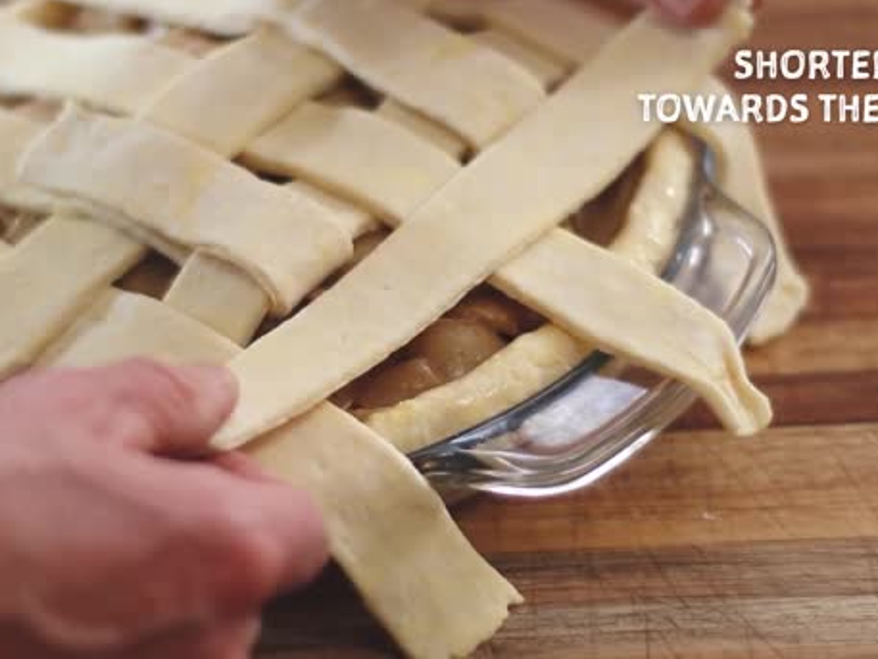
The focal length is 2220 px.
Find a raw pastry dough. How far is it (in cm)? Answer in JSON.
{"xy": [477, 225], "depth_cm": 62.6}
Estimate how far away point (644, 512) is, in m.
0.636
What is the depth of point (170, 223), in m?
0.621
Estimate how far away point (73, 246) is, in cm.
63.2
